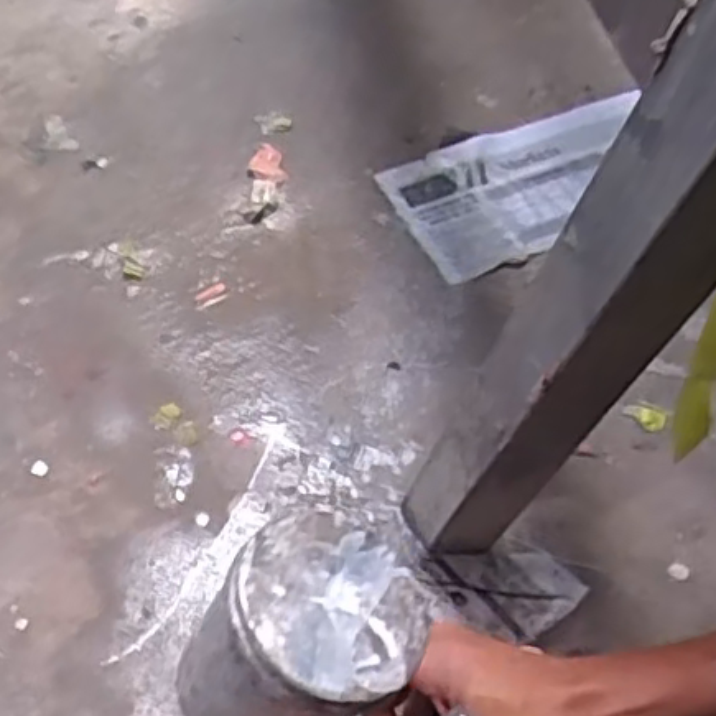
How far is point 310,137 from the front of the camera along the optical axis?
3.188 feet

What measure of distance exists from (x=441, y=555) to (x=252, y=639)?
0.359 metres

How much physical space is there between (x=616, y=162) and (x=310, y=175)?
0.547m

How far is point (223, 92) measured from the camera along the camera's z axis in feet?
3.267

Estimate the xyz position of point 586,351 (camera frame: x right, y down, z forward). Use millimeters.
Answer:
(105, -1, 470)

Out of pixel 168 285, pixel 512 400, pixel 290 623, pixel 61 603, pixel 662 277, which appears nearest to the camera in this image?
pixel 290 623

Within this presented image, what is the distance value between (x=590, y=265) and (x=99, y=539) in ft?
1.368

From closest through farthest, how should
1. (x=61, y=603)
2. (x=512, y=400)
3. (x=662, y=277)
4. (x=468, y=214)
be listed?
(x=662, y=277), (x=512, y=400), (x=61, y=603), (x=468, y=214)

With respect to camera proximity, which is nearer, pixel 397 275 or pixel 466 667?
pixel 466 667

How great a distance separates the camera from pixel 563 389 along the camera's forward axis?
19.54 inches

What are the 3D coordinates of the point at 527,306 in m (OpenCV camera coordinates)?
(0.084, -0.025, 0.506)

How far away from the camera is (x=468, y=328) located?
0.824 meters

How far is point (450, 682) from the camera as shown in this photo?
0.443 m

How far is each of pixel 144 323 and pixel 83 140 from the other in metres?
0.248

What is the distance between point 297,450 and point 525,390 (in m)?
0.275

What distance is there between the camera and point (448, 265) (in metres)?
0.874

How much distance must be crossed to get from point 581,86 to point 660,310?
66.0 cm

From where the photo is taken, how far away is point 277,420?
2.485 ft

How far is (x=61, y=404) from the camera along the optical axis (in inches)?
29.71

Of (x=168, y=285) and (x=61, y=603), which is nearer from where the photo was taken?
(x=61, y=603)

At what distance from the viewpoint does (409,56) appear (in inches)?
40.64

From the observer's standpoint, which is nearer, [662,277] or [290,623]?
[290,623]

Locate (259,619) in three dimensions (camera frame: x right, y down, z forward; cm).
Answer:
(-3.7, 9.8, 33.8)
